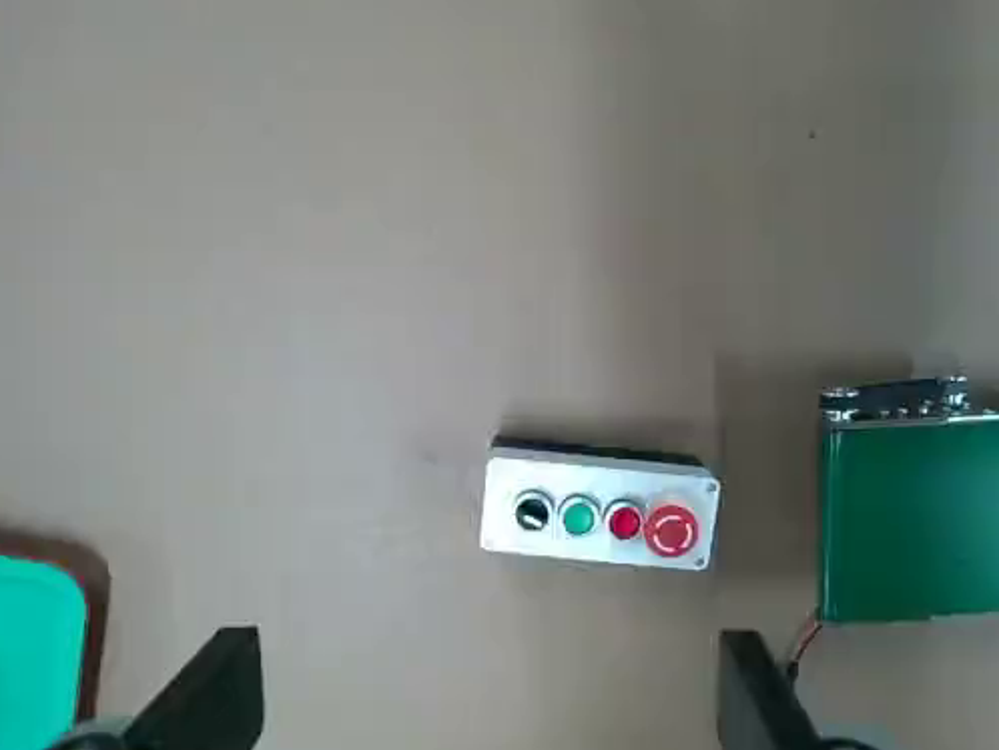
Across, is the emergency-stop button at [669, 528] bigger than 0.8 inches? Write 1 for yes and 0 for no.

1

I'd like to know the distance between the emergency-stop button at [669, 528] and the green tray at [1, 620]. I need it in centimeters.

54.7 centimeters

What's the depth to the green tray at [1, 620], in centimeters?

63.2 centimeters

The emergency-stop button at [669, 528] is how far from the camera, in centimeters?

55.2 centimeters

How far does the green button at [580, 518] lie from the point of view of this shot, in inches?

22.0 inches

